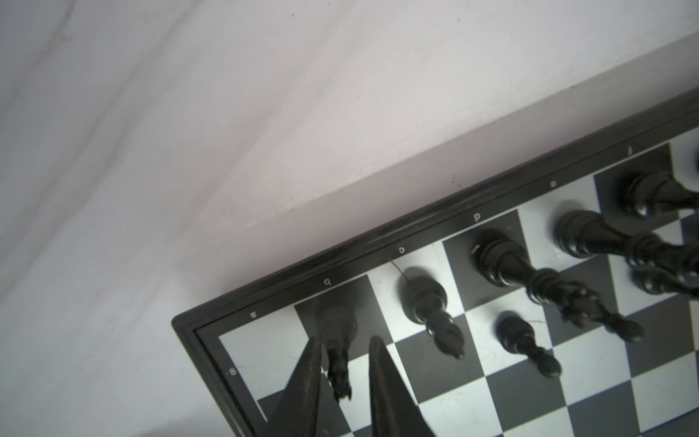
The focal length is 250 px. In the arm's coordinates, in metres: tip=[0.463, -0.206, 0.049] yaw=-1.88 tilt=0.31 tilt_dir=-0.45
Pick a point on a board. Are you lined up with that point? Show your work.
Board: pixel (624, 389)
Where the gripper would land: (343, 354)
Offset right in the picture ≈ 0.148 m
Offset up in the picture ≈ -0.040 m
Picture right, in the arm's axes = (cos(yaw), sin(yaw)) = (cos(-1.88), sin(-1.88)) = (-0.304, -0.953)
Picture up, in the arm's axes = (-sin(yaw), cos(yaw)) = (0.953, -0.304)
Move = offset right · picture right + offset up · picture up = 0.148 · (-0.304, -0.953) + (-0.040) · (0.953, -0.304) = (-0.083, -0.129) m
New position = tip + move = (0.463, -0.206) + (-0.083, -0.129) = (0.380, -0.335) m
Distance to move = √((-0.083)² + (-0.129)²) = 0.153 m
Lined up (within 0.02 m)? 0.153 ≥ 0.02, so no
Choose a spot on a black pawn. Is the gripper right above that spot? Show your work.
Black pawn: pixel (513, 330)
Where the gripper would land: (343, 354)
Offset right in the picture ≈ 0.077 m
Offset up in the picture ≈ -0.002 m
Picture right, in the arm's axes = (cos(yaw), sin(yaw)) = (cos(-1.88), sin(-1.88)) = (-0.304, -0.953)
Picture up, in the arm's axes = (-sin(yaw), cos(yaw)) = (0.953, -0.304)
Move = offset right · picture right + offset up · picture up = 0.077 · (-0.304, -0.953) + (-0.002) · (0.953, -0.304) = (-0.025, -0.073) m
New position = tip + move = (0.463, -0.206) + (-0.025, -0.073) = (0.438, -0.279) m
Distance to move = √((-0.025)² + (-0.073)²) = 0.077 m
Lined up (within 0.02 m)? 0.077 ≥ 0.02, so no
